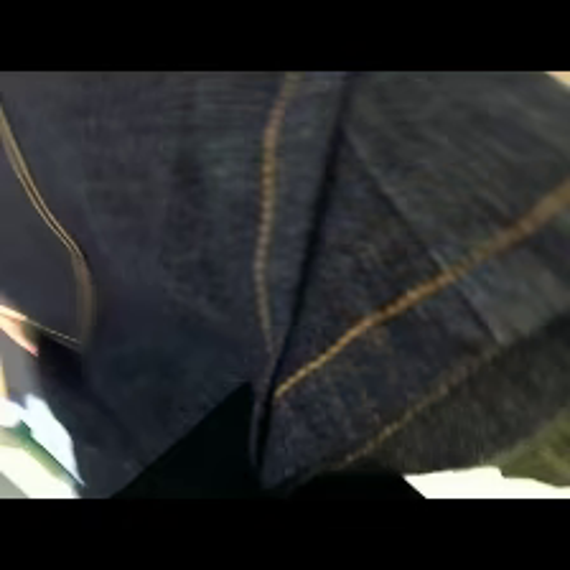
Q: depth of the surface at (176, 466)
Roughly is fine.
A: around 110 mm
